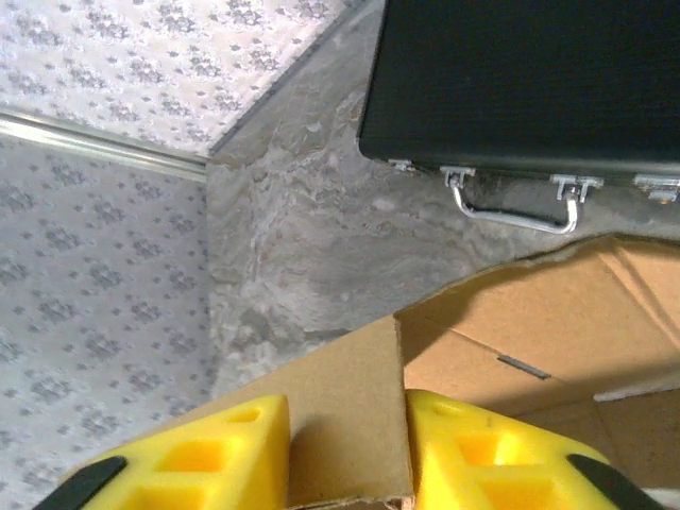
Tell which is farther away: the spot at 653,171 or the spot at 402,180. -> It would be the spot at 402,180.
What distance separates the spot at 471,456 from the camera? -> Depth: 6.8 centimetres.
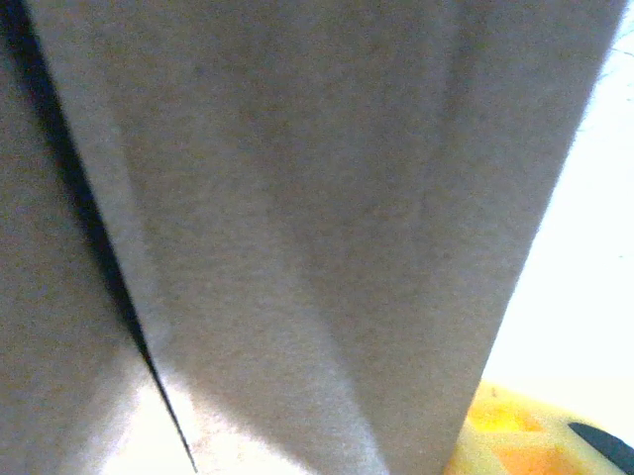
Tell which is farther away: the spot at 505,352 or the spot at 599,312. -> It would be the spot at 505,352.
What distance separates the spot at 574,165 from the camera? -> Depth: 15.2 centimetres.
